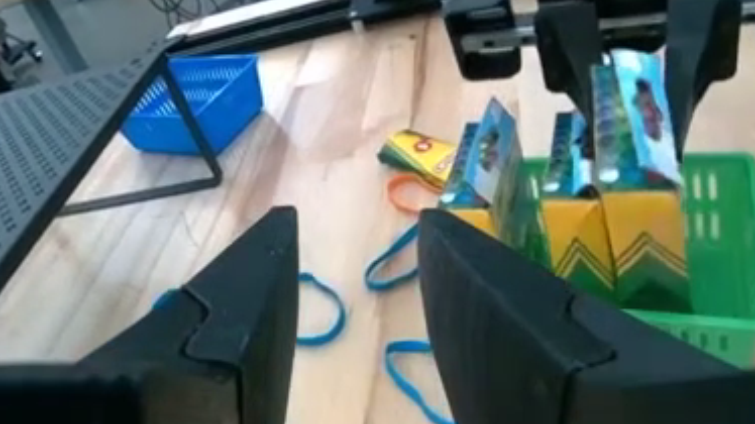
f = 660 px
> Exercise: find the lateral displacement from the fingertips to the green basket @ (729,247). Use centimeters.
right 21.0
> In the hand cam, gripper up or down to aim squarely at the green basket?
down
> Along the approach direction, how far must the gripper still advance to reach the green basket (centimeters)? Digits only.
19.8
